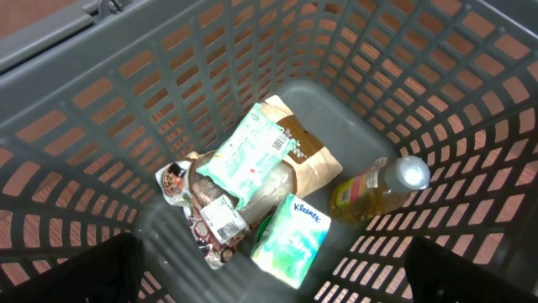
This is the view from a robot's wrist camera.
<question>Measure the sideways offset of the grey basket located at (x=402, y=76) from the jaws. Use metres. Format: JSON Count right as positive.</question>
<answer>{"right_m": 0.163}</answer>
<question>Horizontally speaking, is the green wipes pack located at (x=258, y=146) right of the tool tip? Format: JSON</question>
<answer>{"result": false}</answer>
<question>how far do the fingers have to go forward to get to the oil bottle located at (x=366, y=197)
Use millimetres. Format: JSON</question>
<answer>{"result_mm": 162}</answer>
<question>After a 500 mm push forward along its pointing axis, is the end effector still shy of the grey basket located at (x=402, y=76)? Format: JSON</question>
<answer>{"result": false}</answer>
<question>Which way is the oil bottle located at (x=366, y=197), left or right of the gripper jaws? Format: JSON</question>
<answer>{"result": "right"}</answer>
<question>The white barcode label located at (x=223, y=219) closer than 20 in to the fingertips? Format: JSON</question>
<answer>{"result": true}</answer>
